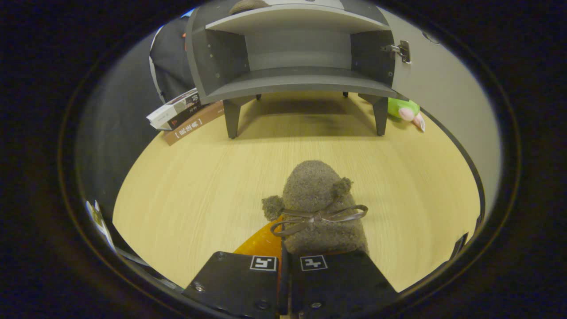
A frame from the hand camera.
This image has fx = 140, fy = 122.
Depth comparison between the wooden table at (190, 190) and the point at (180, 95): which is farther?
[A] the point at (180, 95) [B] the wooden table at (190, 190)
[A]
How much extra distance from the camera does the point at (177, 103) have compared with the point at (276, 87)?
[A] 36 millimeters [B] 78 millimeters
[B]
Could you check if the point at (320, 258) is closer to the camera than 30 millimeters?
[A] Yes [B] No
[B]
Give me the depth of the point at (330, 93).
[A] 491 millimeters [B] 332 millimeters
[A]
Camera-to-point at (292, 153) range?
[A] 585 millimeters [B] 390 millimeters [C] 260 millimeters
[C]
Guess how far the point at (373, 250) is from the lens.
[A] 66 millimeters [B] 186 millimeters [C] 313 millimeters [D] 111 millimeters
[D]
